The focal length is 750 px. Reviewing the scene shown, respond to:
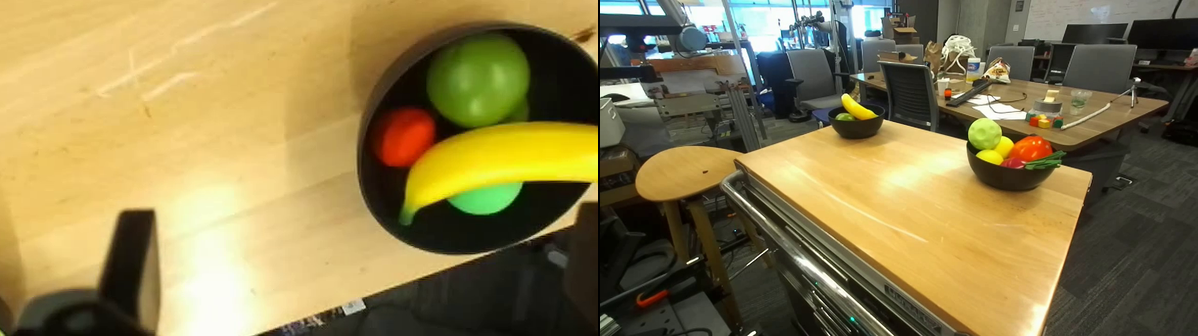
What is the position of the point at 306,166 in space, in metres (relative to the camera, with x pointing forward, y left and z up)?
(0.551, -0.006, 0.000)

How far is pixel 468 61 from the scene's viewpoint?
1.622ft

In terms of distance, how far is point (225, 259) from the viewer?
57.3 centimetres

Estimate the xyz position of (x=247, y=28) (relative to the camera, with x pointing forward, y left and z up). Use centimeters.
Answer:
(50.8, 3.5, 9.4)

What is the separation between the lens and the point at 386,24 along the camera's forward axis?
0.512 meters

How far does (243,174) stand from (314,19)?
12.3 cm

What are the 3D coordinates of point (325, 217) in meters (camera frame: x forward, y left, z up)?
(0.569, -0.020, -0.038)

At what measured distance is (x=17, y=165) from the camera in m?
0.523

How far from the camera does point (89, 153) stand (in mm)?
525

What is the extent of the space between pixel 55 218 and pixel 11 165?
0.049 metres

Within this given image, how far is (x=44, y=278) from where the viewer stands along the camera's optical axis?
1.847 feet

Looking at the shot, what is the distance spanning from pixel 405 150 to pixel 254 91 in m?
0.112

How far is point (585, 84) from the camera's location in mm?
510

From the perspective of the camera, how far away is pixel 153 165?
1.752 feet

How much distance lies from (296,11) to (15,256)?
0.276 meters

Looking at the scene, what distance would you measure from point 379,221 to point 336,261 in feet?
0.235

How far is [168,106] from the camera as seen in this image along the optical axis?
520mm

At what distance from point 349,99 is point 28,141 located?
226mm
